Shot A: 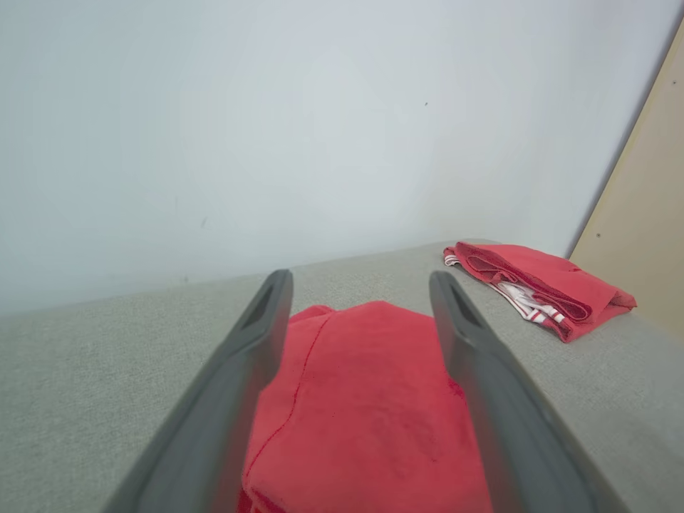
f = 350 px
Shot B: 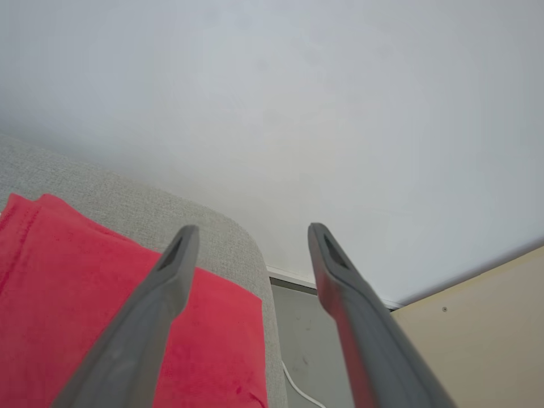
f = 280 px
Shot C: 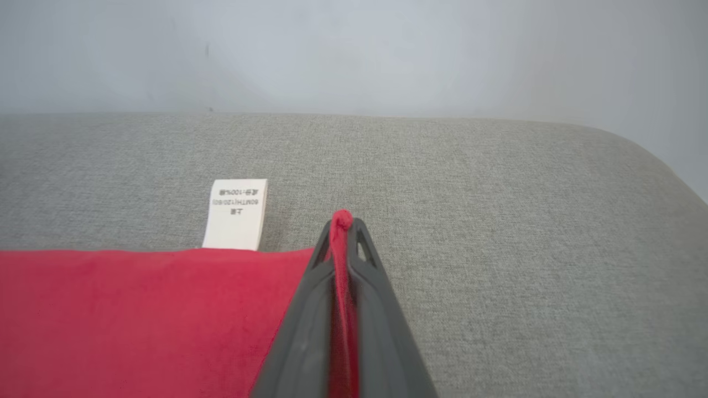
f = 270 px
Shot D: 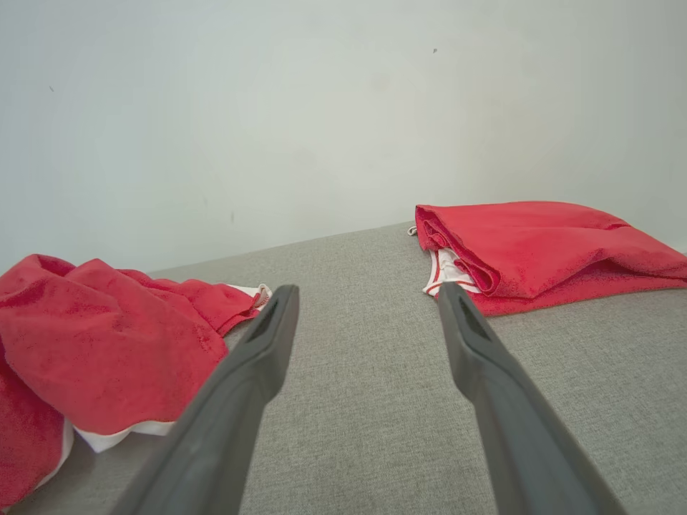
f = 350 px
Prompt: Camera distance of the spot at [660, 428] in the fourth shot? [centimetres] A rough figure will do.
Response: The range from the camera to the spot at [660, 428] in the fourth shot is 16cm.

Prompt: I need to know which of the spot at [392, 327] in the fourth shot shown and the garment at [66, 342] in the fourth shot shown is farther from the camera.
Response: In terms of distance to the camera, between the spot at [392, 327] in the fourth shot shown and the garment at [66, 342] in the fourth shot shown the larger belongs to the spot at [392, 327] in the fourth shot shown.

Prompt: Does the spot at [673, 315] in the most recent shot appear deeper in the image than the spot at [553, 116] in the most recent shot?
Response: no

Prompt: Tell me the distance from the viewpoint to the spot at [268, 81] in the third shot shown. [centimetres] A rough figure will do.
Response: Along the camera's viewing axis, the spot at [268, 81] in the third shot shown is 38cm out.

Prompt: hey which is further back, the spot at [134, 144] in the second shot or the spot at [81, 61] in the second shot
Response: Of the spot at [134, 144] in the second shot and the spot at [81, 61] in the second shot, the more remote from the camera is the spot at [134, 144] in the second shot.

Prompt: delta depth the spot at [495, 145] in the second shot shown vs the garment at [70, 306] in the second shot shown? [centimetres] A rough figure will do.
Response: The depth of the spot at [495, 145] in the second shot shown exceeds that of the garment at [70, 306] in the second shot shown by 29cm.

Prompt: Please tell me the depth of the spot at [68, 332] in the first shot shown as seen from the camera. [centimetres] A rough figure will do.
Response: The range from the camera to the spot at [68, 332] in the first shot shown is 26cm.

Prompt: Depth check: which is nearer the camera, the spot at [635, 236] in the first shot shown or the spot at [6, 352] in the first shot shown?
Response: Looking at the spot at [635, 236] in the first shot shown and the spot at [6, 352] in the first shot shown, what sits nearer the lens is the spot at [6, 352] in the first shot shown.

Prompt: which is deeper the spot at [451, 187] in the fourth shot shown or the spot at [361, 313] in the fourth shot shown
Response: Seen from the camera, of the spot at [451, 187] in the fourth shot shown and the spot at [361, 313] in the fourth shot shown the further one is the spot at [451, 187] in the fourth shot shown.

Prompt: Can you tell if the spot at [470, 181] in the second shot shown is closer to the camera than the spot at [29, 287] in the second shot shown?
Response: no

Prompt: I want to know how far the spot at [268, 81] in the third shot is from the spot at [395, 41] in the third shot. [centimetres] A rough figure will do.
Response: Measured point to point, the spot at [268, 81] in the third shot and the spot at [395, 41] in the third shot are 18cm apart.

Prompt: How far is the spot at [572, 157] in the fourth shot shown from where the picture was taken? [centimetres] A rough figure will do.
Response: In camera coordinates, the spot at [572, 157] in the fourth shot shown has a depth of 60cm.

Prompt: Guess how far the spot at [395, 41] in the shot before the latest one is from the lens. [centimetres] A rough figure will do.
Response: Relative to the camera, the spot at [395, 41] in the shot before the latest one sits at a depth of 34cm.

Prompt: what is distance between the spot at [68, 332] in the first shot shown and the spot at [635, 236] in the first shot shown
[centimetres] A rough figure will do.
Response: The distance of the spot at [68, 332] in the first shot shown from the spot at [635, 236] in the first shot shown is about 128cm.

